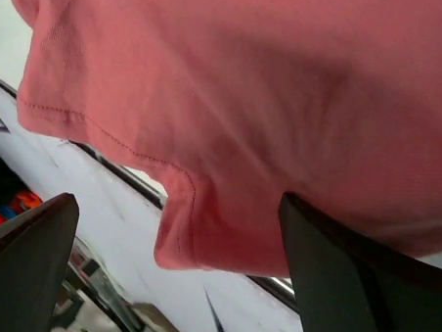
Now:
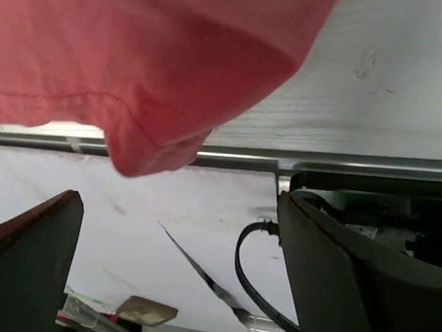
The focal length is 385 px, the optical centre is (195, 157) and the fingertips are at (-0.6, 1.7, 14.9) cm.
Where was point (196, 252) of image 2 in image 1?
[224, 321]
